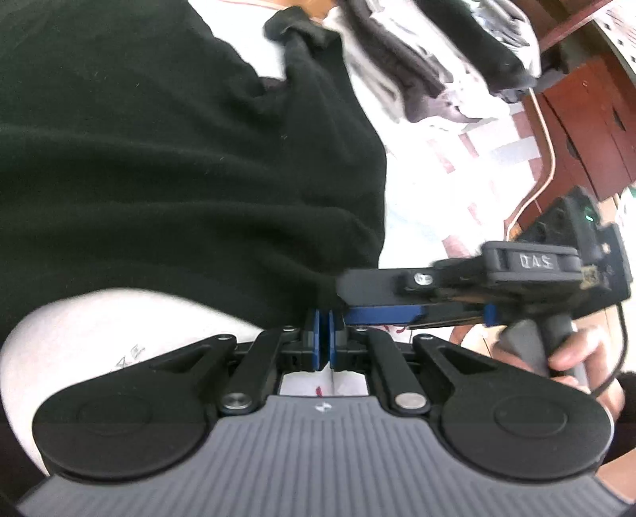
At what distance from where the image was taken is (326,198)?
0.220 metres

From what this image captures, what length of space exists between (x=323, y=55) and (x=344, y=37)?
0.401 feet

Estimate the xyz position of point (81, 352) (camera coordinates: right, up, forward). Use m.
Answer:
(-0.108, -0.042, 0.093)

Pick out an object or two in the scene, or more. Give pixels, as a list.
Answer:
- black garment (159, 159)

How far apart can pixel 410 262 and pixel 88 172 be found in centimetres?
25.6

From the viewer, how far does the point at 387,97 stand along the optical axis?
39.0cm

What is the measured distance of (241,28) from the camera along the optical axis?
253mm

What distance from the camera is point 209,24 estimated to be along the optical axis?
22.2 cm

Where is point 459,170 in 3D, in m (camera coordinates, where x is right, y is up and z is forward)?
(0.238, 0.155, 0.472)

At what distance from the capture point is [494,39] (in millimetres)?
270

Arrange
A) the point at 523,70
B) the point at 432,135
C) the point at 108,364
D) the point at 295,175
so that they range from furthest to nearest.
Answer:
the point at 432,135, the point at 523,70, the point at 295,175, the point at 108,364

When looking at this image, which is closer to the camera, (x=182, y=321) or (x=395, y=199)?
(x=182, y=321)

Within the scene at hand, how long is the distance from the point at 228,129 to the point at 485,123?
0.677 meters

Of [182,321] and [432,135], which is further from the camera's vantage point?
[432,135]

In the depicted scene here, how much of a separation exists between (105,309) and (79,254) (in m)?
0.031

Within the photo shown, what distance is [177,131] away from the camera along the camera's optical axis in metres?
0.156

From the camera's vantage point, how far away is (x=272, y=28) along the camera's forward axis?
0.272 meters

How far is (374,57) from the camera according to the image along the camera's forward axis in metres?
0.361
